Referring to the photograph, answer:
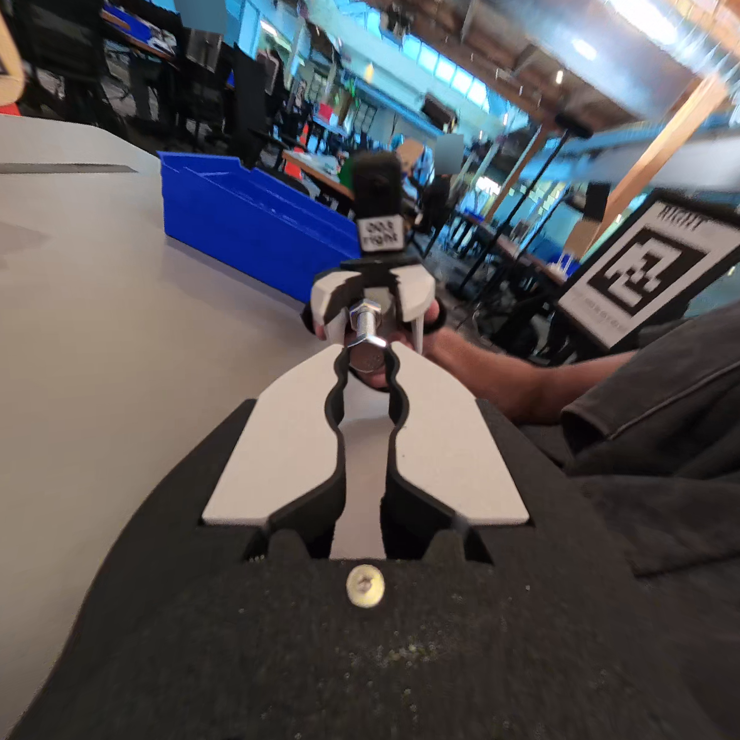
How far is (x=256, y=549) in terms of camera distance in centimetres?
6.1

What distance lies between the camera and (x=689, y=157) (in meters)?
4.380

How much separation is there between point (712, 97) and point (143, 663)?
5.005m

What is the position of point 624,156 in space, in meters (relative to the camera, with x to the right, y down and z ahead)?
(3.951, -3.306, 4.812)

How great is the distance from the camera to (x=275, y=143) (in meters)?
1.794

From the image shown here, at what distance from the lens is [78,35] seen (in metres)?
2.007

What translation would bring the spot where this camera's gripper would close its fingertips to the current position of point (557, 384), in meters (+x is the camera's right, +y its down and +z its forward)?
(0.274, 0.031, 0.309)

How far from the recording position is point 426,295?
0.189 metres

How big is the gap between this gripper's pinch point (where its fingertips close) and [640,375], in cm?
34.4

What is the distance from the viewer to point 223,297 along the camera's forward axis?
1.305ft

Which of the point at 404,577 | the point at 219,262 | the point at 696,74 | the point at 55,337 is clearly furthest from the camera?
the point at 696,74

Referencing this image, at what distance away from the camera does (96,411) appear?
0.732ft

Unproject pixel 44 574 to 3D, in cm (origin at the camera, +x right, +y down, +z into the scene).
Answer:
(-16.1, 10.1, 15.4)

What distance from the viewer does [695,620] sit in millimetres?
199

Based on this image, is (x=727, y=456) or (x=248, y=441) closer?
(x=248, y=441)

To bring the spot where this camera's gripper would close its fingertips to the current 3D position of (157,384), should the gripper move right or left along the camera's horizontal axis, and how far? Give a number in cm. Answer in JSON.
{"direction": "left", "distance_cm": 17.8}

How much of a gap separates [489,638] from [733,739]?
0.265m

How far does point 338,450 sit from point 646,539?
305 millimetres

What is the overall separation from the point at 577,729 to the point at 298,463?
0.194 feet

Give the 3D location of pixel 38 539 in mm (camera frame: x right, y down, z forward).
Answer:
(-174, 88, 162)

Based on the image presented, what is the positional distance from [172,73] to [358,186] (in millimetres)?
3791

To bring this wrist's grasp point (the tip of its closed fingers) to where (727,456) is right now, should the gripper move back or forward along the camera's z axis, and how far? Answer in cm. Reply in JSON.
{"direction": "forward", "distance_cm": 11.0}

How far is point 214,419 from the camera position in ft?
0.857

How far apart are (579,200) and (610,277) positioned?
233.8 cm

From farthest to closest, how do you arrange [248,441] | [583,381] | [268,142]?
[268,142] > [583,381] > [248,441]

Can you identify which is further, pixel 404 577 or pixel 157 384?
pixel 157 384

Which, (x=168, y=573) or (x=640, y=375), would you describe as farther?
(x=640, y=375)
